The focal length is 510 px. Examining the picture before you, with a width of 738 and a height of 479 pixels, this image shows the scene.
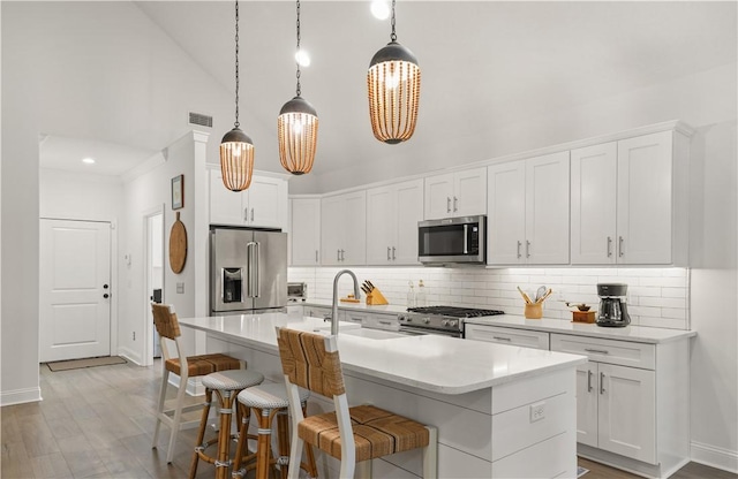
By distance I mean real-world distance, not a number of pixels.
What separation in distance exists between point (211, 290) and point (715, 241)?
451cm

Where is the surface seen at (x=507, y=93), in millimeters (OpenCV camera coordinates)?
(1261, -1324, 4617)

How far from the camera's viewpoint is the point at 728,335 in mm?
3473

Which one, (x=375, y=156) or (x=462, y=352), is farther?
(x=375, y=156)

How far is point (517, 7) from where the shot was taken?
379cm

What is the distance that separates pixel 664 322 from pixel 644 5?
7.31 feet

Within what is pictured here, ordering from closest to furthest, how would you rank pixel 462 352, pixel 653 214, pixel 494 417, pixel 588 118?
pixel 494 417 < pixel 462 352 < pixel 653 214 < pixel 588 118

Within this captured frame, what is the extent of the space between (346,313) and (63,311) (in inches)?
169

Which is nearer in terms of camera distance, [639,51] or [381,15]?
[639,51]

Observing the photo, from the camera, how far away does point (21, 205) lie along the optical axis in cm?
504

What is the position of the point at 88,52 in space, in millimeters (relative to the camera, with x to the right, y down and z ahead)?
(-3030, -2022, 5492)

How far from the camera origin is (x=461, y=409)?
2066 millimetres

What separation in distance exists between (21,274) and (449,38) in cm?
466

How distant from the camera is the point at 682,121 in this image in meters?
3.51

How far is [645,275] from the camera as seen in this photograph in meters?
3.86

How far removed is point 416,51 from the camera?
461 centimetres

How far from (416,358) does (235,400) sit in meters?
1.65

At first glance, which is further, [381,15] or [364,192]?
[364,192]

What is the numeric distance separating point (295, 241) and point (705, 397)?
463 cm

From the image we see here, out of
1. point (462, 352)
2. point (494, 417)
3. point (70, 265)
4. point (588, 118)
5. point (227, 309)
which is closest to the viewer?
point (494, 417)

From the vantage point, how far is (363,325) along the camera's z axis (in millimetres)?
5488

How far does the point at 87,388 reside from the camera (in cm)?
552

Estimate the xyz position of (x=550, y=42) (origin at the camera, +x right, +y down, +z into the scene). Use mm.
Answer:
(1397, -1521, 3914)
